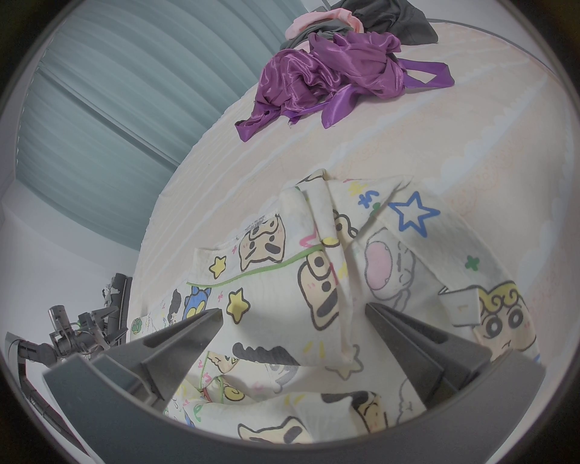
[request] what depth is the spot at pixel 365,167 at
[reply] 10.8 cm
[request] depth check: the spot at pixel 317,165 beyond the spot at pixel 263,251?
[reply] Yes
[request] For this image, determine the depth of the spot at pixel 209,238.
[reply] 19.8 cm
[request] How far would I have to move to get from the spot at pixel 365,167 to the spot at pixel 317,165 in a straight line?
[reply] 4.6 cm
